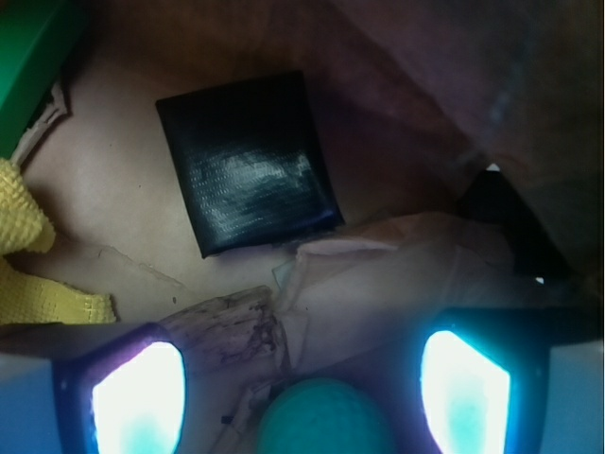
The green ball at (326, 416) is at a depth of 8.4 cm.
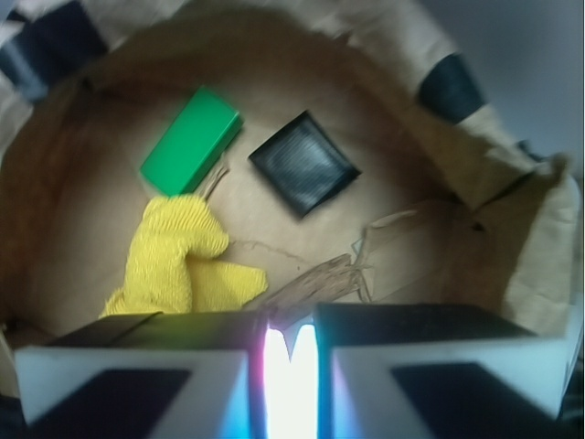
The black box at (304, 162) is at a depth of 16.5 cm.
